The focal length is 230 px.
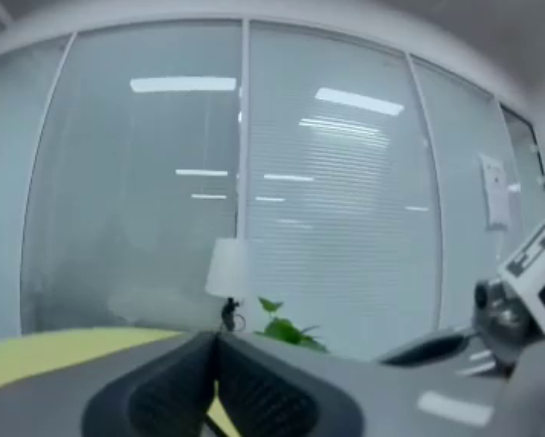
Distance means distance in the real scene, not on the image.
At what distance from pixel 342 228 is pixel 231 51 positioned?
1.094 meters

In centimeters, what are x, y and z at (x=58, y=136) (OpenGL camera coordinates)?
(-108.8, 44.9, -82.6)

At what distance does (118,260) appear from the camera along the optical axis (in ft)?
2.760

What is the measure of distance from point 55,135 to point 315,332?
5.408ft

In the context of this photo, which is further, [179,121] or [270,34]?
[270,34]

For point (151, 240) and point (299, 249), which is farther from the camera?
point (299, 249)

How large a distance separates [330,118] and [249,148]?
0.467 m

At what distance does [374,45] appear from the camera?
1340 mm

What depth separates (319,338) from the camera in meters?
1.010

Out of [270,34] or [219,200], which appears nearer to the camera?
[219,200]

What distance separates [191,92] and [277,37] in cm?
64.4

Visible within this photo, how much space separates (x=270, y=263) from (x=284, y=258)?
2.51 inches

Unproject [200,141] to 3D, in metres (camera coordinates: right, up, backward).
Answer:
(-0.319, 0.362, -0.994)

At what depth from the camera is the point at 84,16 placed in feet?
3.002

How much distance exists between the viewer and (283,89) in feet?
3.695

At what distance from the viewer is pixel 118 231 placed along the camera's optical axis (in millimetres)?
858

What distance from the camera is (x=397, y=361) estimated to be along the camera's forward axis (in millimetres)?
165

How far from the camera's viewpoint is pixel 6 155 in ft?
2.381

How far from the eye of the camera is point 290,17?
1216 mm

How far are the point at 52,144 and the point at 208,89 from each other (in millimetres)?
891

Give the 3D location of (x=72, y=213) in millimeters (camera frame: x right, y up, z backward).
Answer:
(-922, 25, -810)
